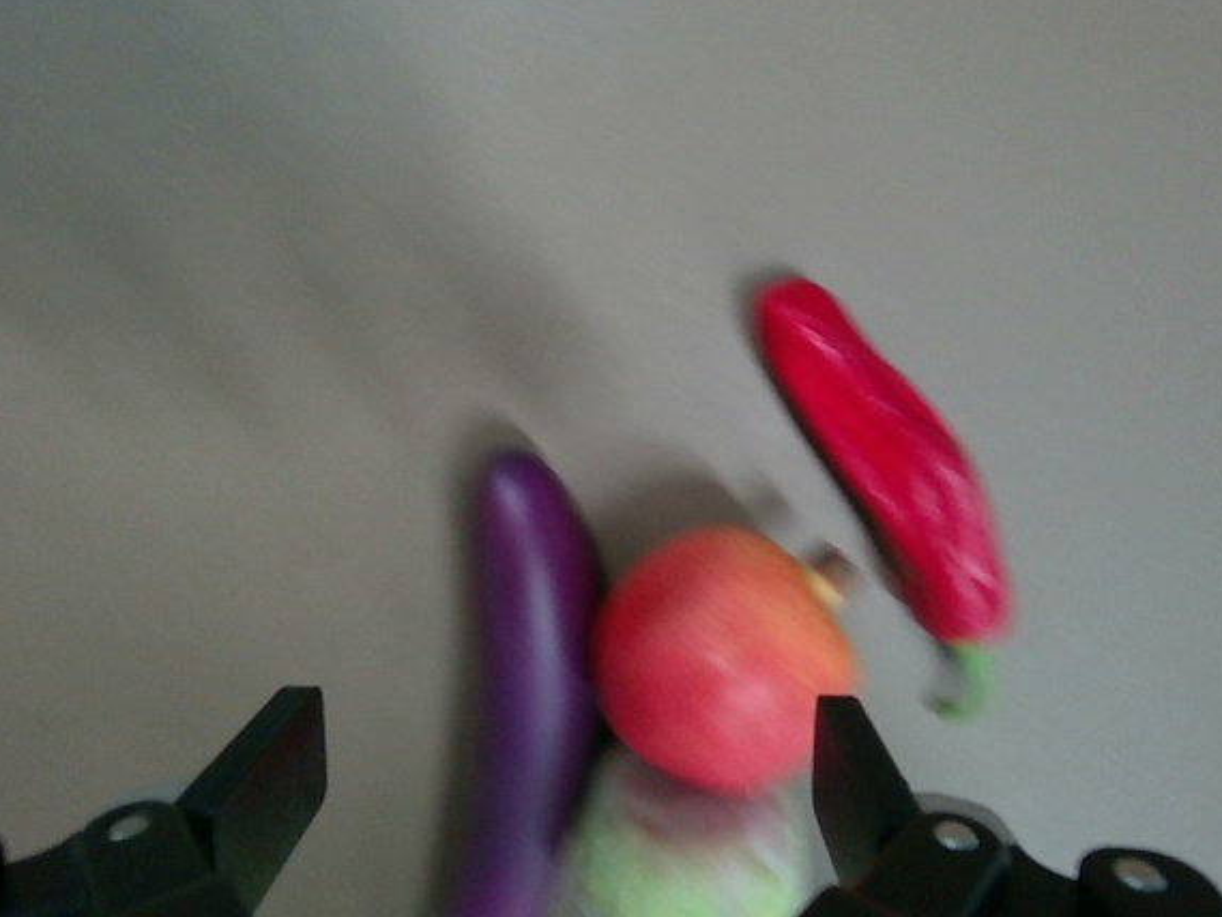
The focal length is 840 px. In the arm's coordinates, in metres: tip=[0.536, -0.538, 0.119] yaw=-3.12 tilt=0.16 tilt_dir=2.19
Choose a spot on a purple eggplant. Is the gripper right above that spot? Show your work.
Purple eggplant: at (537, 559)
Where the gripper would land: (562, 577)
Offset right in the image ≈ -0.007 m
Offset up in the image ≈ 0.007 m
Image right, in the arm's axes = (cos(yaw), sin(yaw)) = (cos(-3.12), sin(-3.12)) = (-1.000, -0.022)
Image up, in the arm's axes = (-sin(yaw), cos(yaw)) = (0.022, -1.000)
Move = offset right · image right + offset up · image up = -0.007 · (-1.000, -0.022) + 0.007 · (0.022, -1.000) = (0.007, -0.007) m
Goal = tip + move = (0.536, -0.538) + (0.007, -0.007) = (0.543, -0.545) m
Length of the move = √(0.007² + (-0.007)²) = 0.010 m
Lined up (within 0.02 m)? 0.010 < 0.02, so yes
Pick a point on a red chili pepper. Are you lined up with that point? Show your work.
Red chili pepper: at (896, 456)
Where the gripper would land: (562, 577)
Offset right in the image ≈ 0.103 m
Offset up in the image ≈ 0.032 m
Image right, in the arm's axes = (cos(yaw), sin(yaw)) = (cos(-3.12), sin(-3.12)) = (-1.000, -0.022)
Image up, in the arm's axes = (-sin(yaw), cos(yaw)) = (0.022, -1.000)
Move = offset right · image right + offset up · image up = 0.103 · (-1.000, -0.022) + 0.032 · (0.022, -1.000) = (-0.102, -0.034) m
Goal = tip + move = (0.536, -0.538) + (-0.102, -0.034) = (0.434, -0.572) m
Length of the move = √((-0.102)² + (-0.034)²) = 0.108 m
Lined up (within 0.02 m)? 0.108 ≥ 0.02, so no
